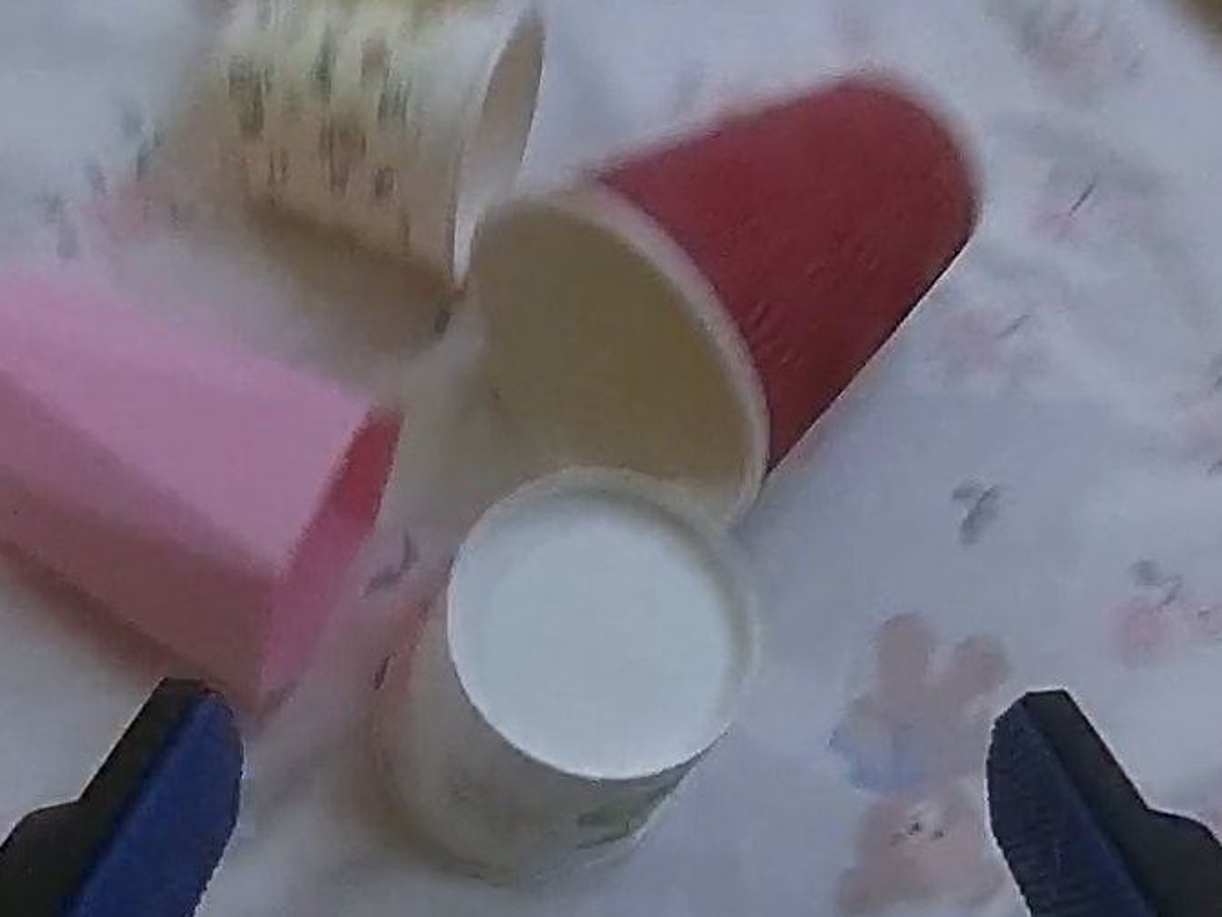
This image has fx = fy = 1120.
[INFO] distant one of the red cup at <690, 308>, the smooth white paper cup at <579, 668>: the red cup
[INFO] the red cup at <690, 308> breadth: 0.071 m
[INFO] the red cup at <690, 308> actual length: 0.133 m
